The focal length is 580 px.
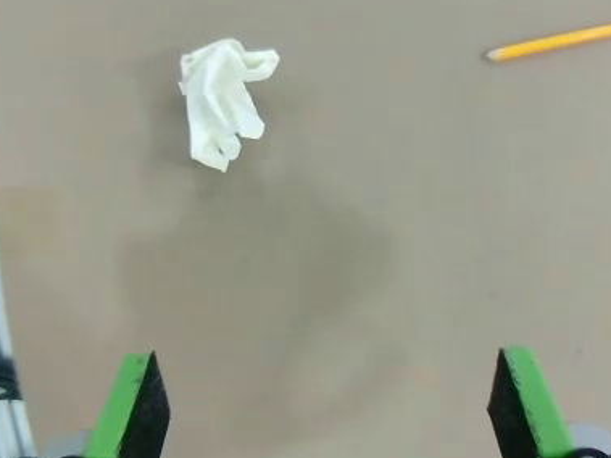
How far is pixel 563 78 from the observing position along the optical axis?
0.373 meters

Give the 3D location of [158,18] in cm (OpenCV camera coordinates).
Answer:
(-9.0, -12.7, 33.3)

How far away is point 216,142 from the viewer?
0.322 meters

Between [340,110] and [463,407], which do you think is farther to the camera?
[463,407]

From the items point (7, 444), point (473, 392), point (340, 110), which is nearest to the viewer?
point (340, 110)

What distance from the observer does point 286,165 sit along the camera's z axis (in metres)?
0.352

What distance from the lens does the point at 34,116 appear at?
328mm

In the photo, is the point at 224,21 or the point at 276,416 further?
the point at 276,416

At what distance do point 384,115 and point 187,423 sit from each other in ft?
0.762

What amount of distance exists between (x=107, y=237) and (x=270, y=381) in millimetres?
135

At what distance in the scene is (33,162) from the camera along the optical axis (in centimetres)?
33.1

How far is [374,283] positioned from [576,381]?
7.09 inches

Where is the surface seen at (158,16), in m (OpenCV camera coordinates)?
(-0.090, -0.128, 0.333)

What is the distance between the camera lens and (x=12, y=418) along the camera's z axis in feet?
1.537

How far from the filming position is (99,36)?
1.081 feet

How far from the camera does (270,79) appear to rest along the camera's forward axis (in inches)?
13.63

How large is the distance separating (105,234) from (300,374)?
0.490 feet

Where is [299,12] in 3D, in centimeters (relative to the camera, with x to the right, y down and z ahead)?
(-0.5, -13.3, 34.5)

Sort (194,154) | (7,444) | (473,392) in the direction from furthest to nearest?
(7,444) → (473,392) → (194,154)

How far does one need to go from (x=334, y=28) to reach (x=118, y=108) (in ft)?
0.463

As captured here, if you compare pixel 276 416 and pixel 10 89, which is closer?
pixel 10 89

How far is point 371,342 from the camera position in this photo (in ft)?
1.216

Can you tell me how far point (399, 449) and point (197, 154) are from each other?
23.7 cm
